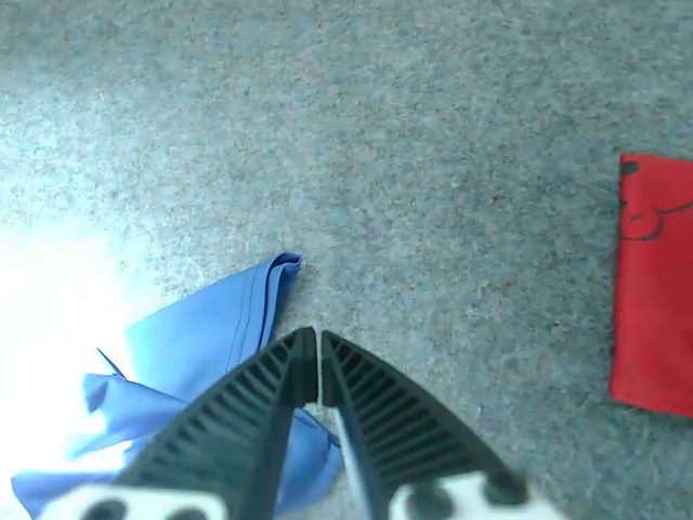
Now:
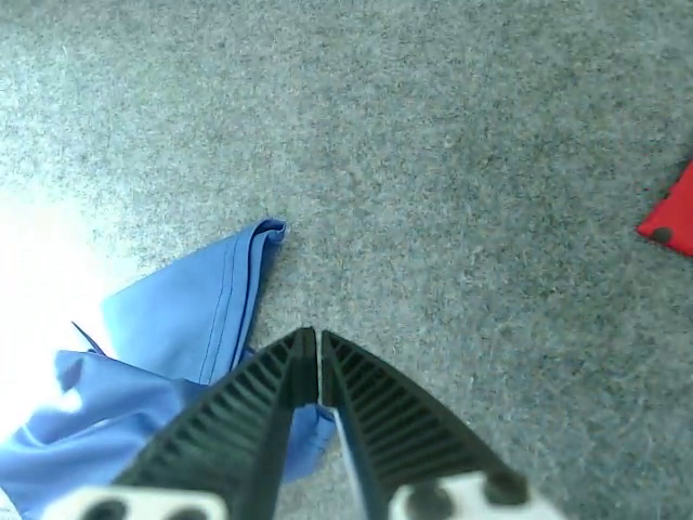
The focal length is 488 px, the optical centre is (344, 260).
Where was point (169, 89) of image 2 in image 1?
[196, 132]
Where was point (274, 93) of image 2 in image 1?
[293, 136]
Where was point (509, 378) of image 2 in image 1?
[515, 409]
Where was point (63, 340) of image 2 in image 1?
[89, 365]
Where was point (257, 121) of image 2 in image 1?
[276, 162]
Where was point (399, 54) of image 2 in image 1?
[409, 102]
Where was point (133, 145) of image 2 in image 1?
[161, 183]
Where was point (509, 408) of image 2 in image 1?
[516, 439]
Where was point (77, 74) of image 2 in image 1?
[112, 117]
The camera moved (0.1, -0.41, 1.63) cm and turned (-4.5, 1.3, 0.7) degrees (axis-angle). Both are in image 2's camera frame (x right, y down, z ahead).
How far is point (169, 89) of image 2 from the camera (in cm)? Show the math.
In image 1: (196, 132)
Lens distortion: small
With the camera's turn undone = (196, 132) rotated by (4.5, -1.3, -0.7) degrees = (178, 91)
Disparity in x = 178 − 169 = 9 px, too small to triangulate
Depth by eye ≈ 33.5 cm
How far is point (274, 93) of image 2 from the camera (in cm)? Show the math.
In image 1: (293, 136)
Lens distortion: small
With the camera's turn undone = (293, 136) rotated by (4.5, -1.3, -0.7) degrees = (279, 95)
Disparity in x = 279 − 274 = 5 px, too small to triangulate
Depth by eye ≈ 32.4 cm
